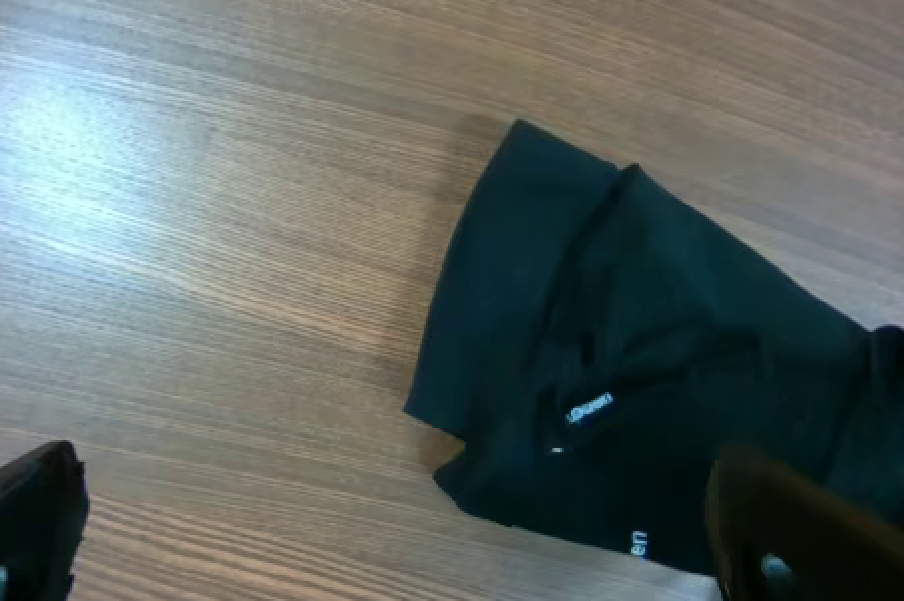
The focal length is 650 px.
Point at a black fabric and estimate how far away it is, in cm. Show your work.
Position in the image: (620, 323)
Edges: (667, 563), (782, 272)
Size in pixels = √((782 − 667)² + (563 − 272)²) = 313 px
True size ≈ 19.3 cm
Depth = focal length × true size / size in pixels = 650 × 19.3 / 313 = 40.1 cm
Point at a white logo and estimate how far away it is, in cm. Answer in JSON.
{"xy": [584, 410], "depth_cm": 37.4}
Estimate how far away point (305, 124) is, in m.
0.393
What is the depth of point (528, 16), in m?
0.416
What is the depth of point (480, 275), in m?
0.386
